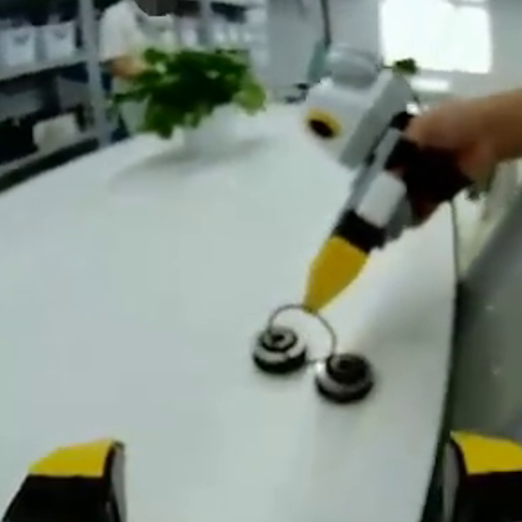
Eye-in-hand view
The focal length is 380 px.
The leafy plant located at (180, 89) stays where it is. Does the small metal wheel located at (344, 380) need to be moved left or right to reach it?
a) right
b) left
b

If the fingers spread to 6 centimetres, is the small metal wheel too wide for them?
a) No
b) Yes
a

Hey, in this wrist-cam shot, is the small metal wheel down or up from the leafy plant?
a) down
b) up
a

